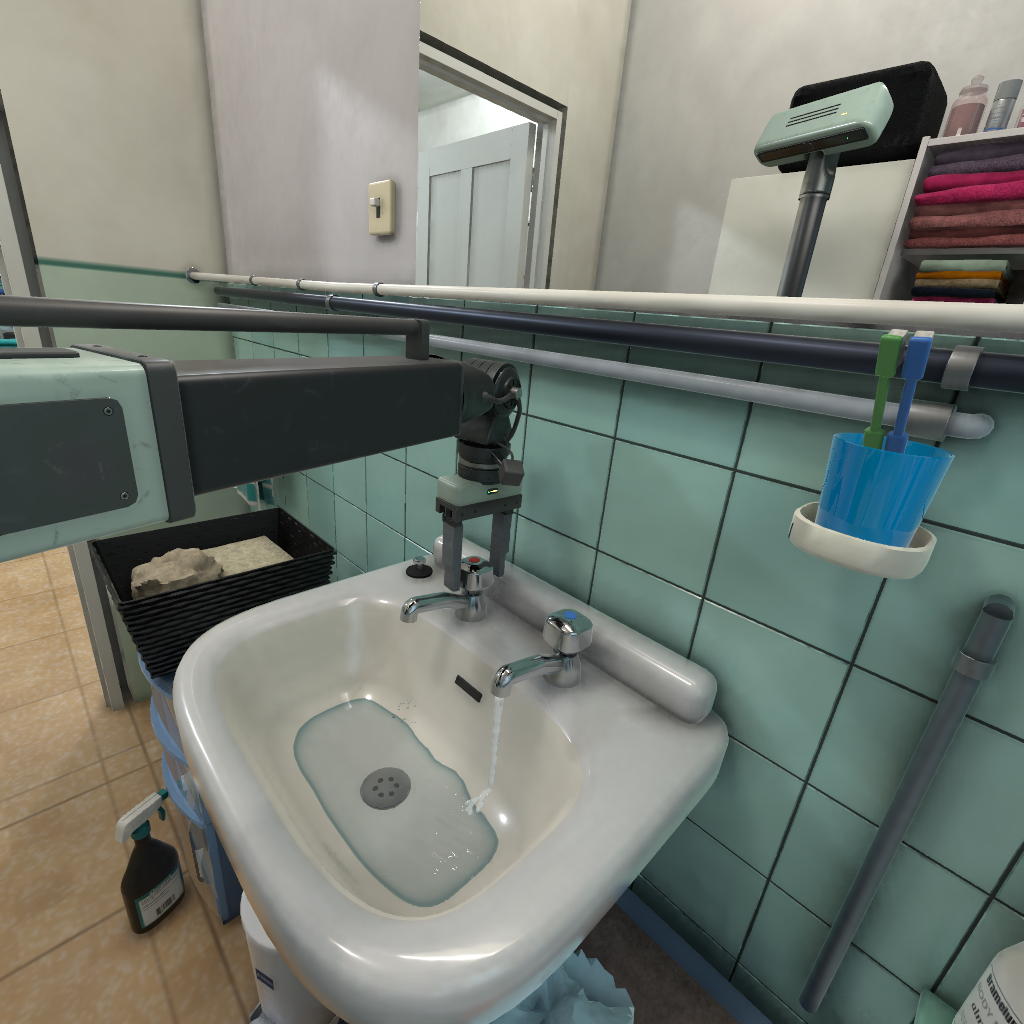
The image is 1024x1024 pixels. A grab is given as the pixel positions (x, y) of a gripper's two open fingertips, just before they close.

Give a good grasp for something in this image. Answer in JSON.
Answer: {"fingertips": [[401, 570], [436, 572]]}

